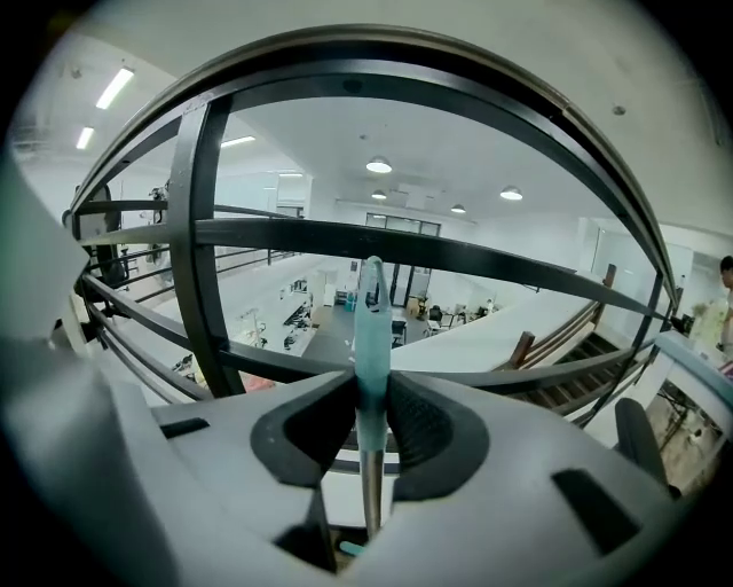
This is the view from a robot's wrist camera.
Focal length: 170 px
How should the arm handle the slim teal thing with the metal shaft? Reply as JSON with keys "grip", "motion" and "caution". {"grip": "firm but moderate, on the teal part", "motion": "slow and smooth, keep it upright", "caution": "keep it clear of the black railing and don't drop it over the edge"}
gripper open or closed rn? Closed on an object
Check: the spot at (370, 333) nearer than 6 cm to camera? Yes or no? no
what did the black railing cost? Can't tell from the photo
